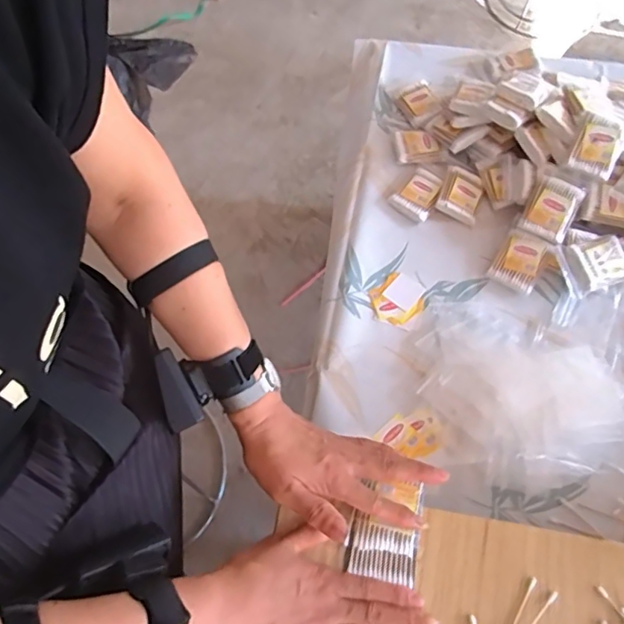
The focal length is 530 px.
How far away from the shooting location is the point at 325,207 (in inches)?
52.65

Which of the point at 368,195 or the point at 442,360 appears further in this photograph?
the point at 368,195

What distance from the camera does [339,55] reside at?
1559mm

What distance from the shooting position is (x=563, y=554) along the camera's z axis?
482 mm

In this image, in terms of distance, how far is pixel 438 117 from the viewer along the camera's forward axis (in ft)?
2.458

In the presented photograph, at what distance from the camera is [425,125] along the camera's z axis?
30.00 inches

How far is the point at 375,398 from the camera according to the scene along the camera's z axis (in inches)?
24.00

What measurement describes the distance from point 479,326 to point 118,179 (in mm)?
447

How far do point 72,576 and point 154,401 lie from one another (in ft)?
0.472

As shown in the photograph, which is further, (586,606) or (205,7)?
(205,7)

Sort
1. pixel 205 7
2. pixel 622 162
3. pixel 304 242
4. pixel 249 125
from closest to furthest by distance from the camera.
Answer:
pixel 622 162
pixel 304 242
pixel 249 125
pixel 205 7

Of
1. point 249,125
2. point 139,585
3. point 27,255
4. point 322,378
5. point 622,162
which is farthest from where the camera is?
point 249,125

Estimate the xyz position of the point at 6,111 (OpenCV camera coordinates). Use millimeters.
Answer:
(-129, -85, 225)

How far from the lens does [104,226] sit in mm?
424

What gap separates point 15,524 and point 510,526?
1.344 feet

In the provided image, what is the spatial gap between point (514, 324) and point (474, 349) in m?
0.074

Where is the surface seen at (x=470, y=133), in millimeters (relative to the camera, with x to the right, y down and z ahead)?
(215, -242, 720)

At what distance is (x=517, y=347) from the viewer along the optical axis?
0.613 metres

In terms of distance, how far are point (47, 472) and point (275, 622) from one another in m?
0.205

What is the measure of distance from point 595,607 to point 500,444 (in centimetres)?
16.1

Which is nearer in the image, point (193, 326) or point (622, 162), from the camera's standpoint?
point (193, 326)

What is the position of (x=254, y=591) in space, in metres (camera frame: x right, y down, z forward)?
(-0.044, 0.214, 0.408)

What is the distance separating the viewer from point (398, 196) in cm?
72.1
